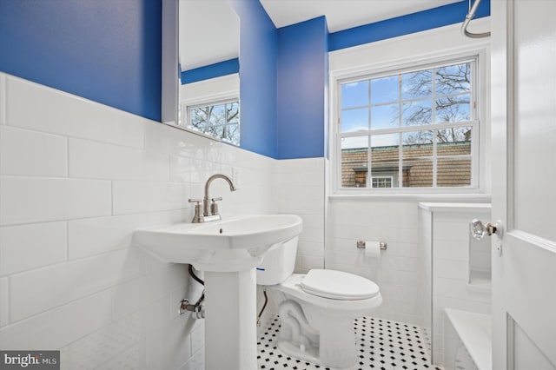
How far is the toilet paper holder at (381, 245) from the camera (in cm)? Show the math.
Opposite edges: (356, 244), (387, 246)
Actual span ~ 25.5 cm
Span in the image = sqrt((387 - 356)**2 + (246 - 244)**2) = 31 px
Focal length ~ 230 px
Depth = focal length * actual span / span in the image = 230 * 25.5 / 31 = 189.2 cm
